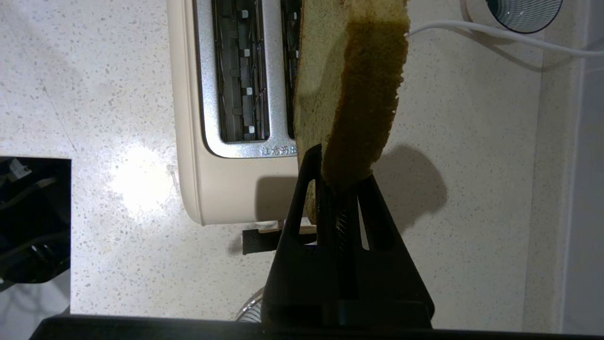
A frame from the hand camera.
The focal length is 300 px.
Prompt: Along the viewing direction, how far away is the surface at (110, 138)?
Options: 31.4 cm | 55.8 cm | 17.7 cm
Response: 31.4 cm

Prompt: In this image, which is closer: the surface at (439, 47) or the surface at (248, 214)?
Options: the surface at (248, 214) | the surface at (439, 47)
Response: the surface at (248, 214)

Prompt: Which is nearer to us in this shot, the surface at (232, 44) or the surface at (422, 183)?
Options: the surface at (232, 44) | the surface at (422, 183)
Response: the surface at (232, 44)

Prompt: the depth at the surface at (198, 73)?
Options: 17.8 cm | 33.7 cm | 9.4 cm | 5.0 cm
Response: 17.8 cm

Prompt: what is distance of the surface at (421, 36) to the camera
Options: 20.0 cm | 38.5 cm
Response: 38.5 cm

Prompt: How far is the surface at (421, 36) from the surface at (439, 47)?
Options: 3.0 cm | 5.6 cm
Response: 3.0 cm

